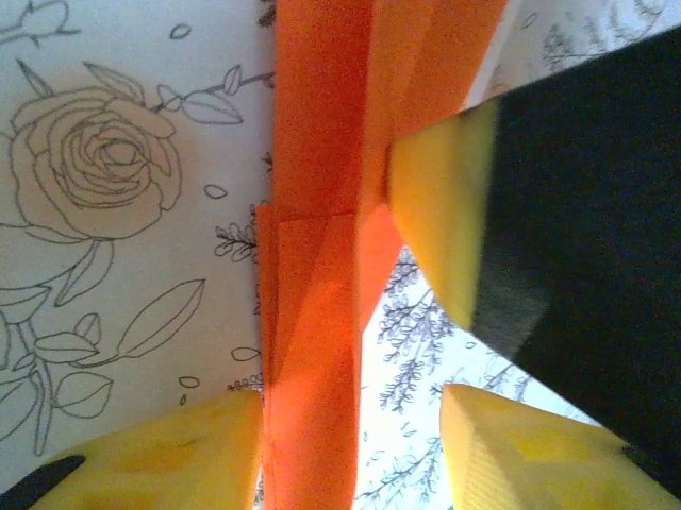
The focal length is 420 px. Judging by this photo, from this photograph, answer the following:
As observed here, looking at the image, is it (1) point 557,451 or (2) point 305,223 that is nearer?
(1) point 557,451

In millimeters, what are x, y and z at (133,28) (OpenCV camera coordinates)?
(-37, -40, 72)

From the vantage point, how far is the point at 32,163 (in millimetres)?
66

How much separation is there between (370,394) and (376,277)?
0.122 ft

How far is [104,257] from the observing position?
75 millimetres

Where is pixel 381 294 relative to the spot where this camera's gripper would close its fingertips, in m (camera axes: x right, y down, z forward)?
(0.008, -0.024, 0.021)

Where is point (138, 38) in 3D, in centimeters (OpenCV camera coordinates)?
(-3.6, -3.8, 7.2)

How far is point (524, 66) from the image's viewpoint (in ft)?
0.468

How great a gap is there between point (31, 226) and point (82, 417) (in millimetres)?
36

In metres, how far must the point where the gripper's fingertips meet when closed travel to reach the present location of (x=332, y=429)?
0.021

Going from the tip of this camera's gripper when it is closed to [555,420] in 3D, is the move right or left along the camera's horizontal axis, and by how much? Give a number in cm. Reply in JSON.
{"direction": "right", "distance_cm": 3.5}

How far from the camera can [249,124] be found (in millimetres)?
87

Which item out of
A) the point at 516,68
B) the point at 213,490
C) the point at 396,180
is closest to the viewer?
the point at 213,490

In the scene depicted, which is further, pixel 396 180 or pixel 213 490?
pixel 396 180

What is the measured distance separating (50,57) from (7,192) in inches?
0.89

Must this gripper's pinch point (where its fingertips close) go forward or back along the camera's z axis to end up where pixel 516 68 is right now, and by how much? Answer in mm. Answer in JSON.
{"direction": "forward", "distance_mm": 47}

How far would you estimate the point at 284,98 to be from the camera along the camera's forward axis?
0.090 meters

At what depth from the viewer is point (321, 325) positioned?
0.340 ft

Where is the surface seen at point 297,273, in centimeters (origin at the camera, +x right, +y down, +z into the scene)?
(-1.1, 0.4, 9.8)

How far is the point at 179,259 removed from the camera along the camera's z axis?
0.083 meters

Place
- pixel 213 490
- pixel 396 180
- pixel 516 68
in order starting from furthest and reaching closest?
pixel 516 68 > pixel 396 180 > pixel 213 490

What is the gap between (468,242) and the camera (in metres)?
0.061

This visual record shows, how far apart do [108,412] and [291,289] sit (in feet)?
0.144

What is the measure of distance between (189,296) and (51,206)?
29mm

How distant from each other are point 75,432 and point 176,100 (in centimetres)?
6.5

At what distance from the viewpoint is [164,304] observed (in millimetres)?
82
